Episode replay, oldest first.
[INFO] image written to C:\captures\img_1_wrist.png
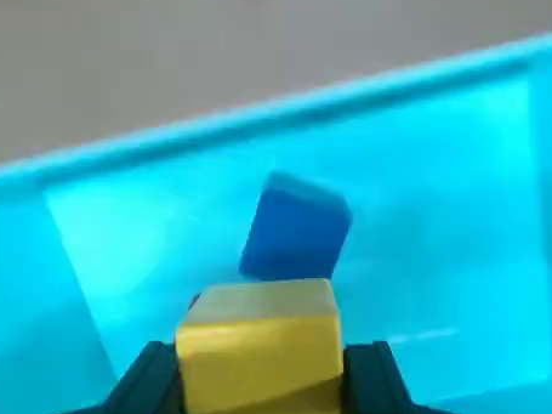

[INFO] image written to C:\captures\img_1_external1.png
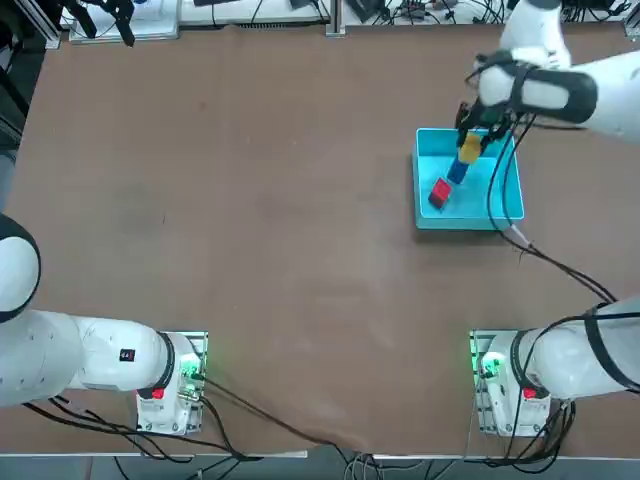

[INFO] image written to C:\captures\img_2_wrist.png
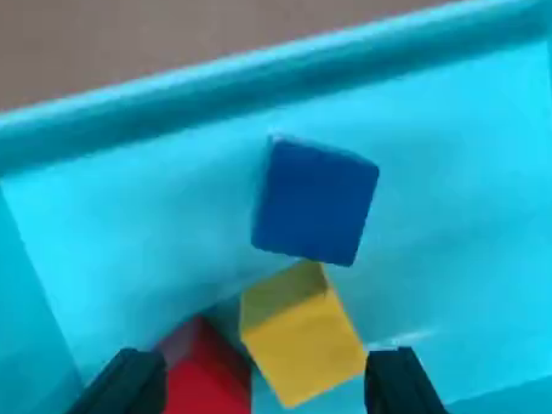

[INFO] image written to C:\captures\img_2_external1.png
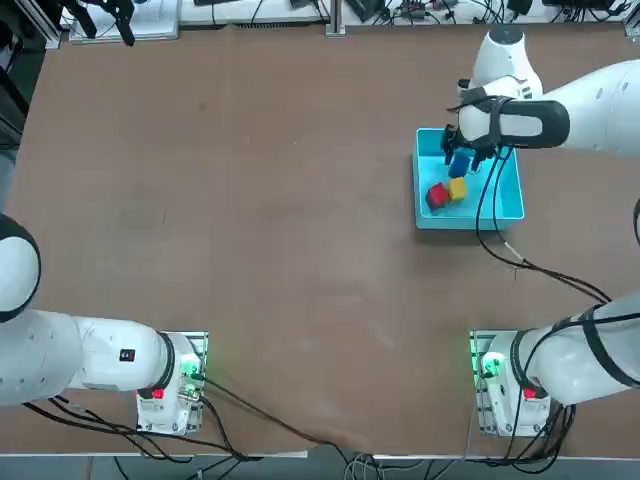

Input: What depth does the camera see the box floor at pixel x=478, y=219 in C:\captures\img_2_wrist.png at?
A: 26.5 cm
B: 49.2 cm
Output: A
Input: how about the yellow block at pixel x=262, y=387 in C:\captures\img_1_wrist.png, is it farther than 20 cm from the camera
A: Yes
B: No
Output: B
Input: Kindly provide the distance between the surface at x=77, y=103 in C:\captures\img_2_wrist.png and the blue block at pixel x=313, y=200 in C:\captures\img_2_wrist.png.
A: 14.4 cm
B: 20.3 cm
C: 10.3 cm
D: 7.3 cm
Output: C
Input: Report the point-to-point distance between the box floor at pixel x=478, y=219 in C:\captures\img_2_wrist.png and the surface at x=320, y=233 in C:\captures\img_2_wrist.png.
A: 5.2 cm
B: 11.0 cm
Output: B
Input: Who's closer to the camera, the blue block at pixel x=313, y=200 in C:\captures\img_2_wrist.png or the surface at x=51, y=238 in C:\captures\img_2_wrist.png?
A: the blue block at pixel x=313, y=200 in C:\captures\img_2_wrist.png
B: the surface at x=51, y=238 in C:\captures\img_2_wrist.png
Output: A
